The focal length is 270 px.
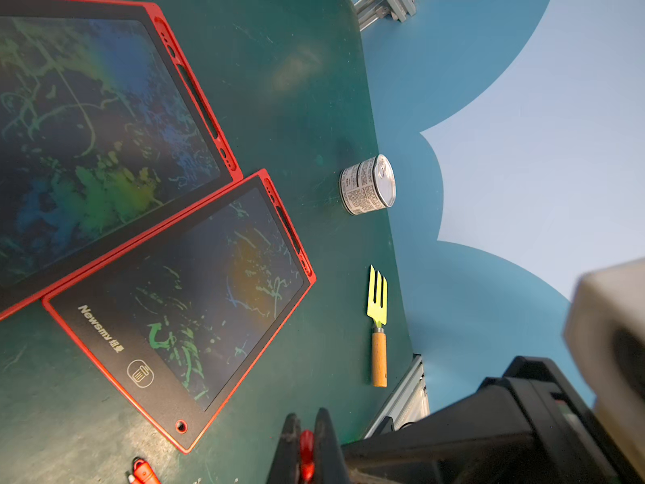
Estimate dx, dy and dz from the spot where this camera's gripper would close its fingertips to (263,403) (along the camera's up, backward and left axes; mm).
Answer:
(-92, -163, 52)

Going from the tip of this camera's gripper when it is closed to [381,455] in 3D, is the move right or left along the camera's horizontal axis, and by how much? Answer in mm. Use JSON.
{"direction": "right", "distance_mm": 29}

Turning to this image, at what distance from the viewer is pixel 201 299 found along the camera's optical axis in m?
0.217

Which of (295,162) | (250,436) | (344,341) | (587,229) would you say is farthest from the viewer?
(587,229)

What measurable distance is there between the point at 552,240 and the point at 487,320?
0.554 feet

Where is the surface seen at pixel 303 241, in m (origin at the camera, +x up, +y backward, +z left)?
(-0.001, -0.337, 0.025)

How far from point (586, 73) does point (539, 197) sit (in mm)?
167

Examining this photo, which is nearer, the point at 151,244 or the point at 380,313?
the point at 151,244

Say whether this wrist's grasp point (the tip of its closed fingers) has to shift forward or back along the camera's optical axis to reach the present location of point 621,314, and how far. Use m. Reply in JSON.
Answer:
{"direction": "back", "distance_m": 0.031}

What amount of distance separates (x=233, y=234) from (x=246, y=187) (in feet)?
0.164

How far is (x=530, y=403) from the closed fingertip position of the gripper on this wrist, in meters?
0.091

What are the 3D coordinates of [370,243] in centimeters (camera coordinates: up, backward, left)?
(-0.5, -48.7, -8.2)

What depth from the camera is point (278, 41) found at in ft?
1.157

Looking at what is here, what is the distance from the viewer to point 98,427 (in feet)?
0.496

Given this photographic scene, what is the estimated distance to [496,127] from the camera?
1.640ft

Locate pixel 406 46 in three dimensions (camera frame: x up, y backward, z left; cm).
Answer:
(34.4, -55.3, -15.6)

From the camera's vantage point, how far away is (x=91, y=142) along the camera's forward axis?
6.81 inches

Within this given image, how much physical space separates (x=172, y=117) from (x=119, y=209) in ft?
0.282

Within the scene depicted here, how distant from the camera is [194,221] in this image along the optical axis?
222mm

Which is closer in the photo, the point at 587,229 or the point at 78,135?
the point at 78,135

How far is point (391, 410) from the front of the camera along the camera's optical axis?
1.517ft

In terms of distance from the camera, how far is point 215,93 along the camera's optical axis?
0.260 metres

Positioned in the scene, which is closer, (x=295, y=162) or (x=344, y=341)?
(x=295, y=162)

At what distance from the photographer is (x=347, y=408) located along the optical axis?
14.38 inches

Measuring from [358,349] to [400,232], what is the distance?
0.274 metres

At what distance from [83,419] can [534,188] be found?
2.050ft

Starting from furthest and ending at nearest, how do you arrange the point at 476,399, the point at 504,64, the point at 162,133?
the point at 504,64
the point at 162,133
the point at 476,399
